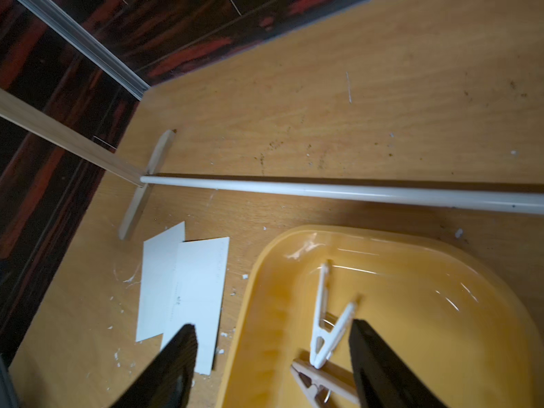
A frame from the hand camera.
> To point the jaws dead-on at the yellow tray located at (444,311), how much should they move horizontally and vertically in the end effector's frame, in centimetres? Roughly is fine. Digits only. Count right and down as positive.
[12, 5]
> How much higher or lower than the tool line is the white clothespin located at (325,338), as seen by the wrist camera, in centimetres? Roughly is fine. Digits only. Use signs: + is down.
9
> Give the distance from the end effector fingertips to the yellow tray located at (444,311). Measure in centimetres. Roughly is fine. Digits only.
14
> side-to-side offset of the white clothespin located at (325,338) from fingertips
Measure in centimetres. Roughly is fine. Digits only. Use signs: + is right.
5
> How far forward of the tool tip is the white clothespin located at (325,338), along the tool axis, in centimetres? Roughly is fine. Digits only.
6
